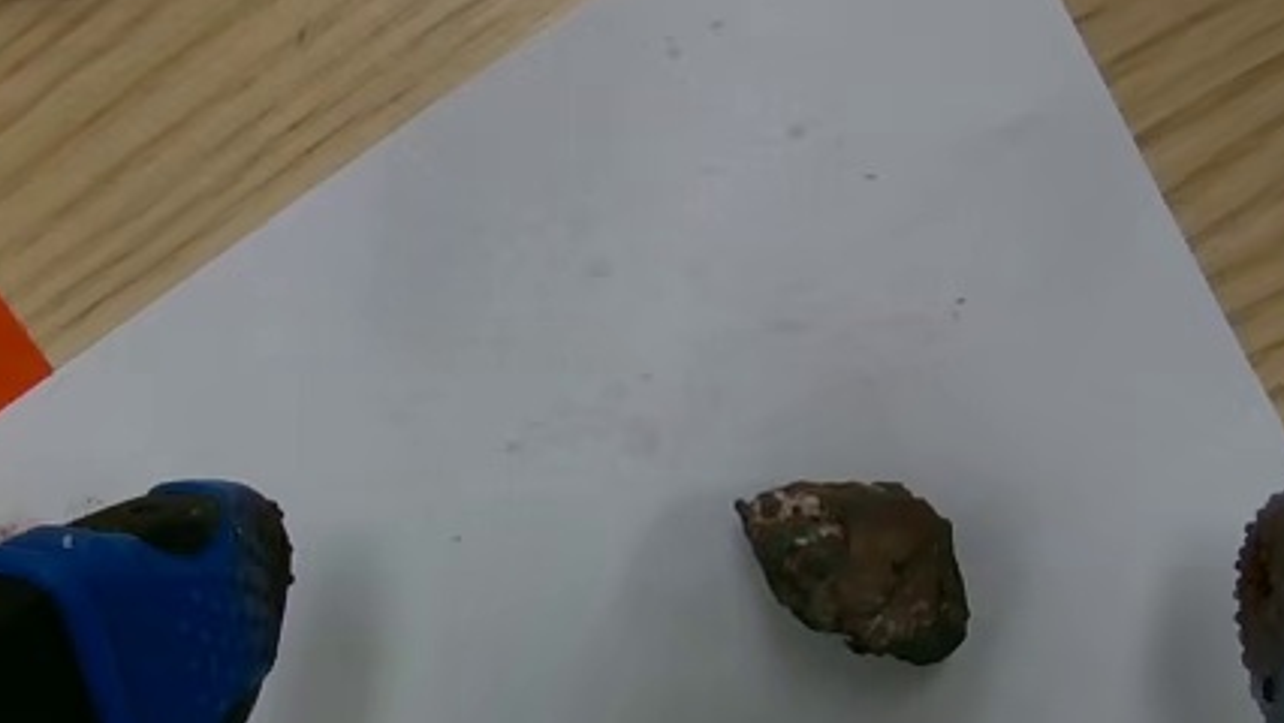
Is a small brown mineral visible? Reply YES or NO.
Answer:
YES
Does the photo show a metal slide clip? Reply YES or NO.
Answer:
NO
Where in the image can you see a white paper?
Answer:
x=685, y=158
